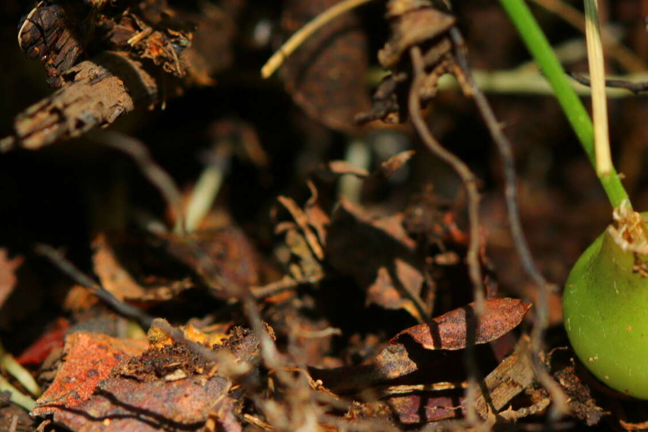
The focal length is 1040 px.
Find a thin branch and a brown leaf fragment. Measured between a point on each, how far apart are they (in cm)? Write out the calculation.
Thin branch: pixel (93, 286), depth ≈ 11.2 cm
Brown leaf fragment: pixel (425, 343), depth ≈ 10.7 cm
Offset in the image plane ≈ 3.6 cm
Depth offset = 11.2 - 10.7 = 0.5 cm
Distance = sqrt(offset in the image plane^2 + depth offset^2) = sqrt(3.6^2 + 0.5^2) = 3.6 cm
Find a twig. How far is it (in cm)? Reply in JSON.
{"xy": [451, 163], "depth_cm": 10.3}
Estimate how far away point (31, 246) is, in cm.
13.0
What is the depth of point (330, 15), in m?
0.132
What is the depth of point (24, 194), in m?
0.134
